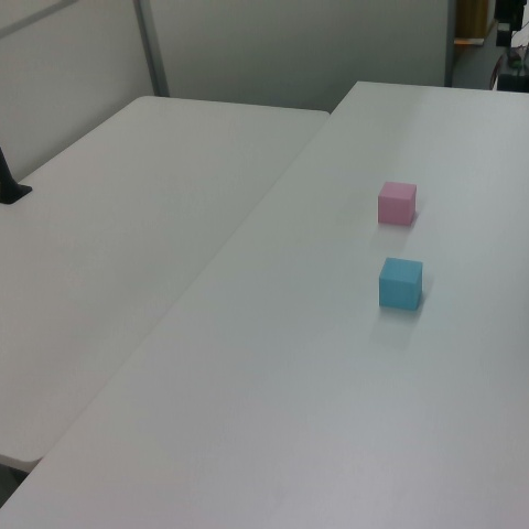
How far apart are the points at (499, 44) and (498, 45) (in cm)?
0.6
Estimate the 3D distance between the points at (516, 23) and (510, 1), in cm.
13.0
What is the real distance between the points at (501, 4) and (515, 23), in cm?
10.1
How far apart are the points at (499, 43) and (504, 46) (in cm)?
1.0
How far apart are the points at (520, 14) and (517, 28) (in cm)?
2.1
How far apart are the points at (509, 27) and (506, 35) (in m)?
0.013
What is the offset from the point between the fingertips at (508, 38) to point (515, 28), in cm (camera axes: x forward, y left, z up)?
3.0, -1.9, 2.6
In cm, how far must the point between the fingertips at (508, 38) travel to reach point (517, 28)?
4.4
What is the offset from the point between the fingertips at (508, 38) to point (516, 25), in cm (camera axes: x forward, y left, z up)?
2.7, -2.0, 2.9
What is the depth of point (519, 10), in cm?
106.9
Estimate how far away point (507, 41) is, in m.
1.010
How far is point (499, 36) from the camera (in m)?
1.006
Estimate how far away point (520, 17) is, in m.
1.073
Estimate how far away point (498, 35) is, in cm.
100.6
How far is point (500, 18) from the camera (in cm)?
97.5
